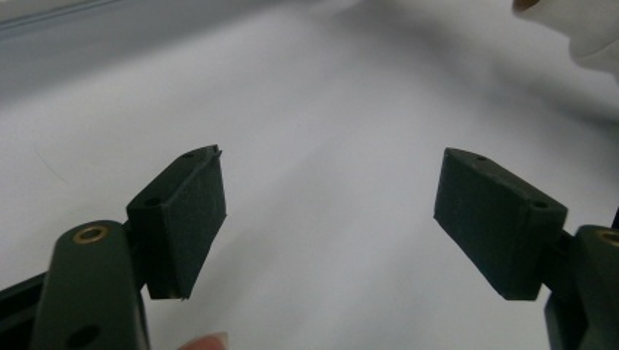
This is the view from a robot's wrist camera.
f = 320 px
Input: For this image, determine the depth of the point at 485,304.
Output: The camera is 15.8 cm from the point at 485,304.
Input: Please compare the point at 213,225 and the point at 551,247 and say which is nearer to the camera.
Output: It looks like the point at 551,247 is nearer.
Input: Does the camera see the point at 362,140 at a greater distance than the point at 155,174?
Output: yes
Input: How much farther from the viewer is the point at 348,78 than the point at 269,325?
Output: 8.5 cm behind.
